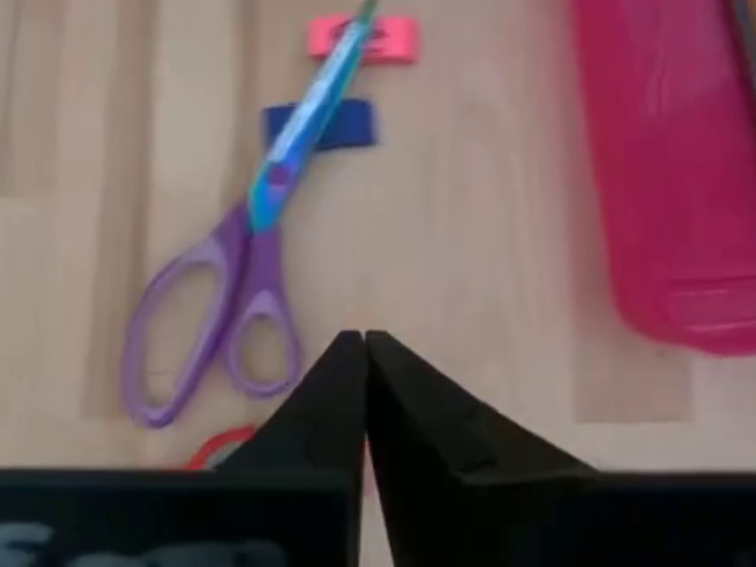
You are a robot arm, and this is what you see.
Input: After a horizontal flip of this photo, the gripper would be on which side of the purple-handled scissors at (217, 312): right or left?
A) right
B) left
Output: B
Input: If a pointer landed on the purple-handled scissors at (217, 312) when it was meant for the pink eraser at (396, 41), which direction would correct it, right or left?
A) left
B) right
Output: B
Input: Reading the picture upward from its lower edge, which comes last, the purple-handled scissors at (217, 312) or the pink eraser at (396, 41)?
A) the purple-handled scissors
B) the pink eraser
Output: B
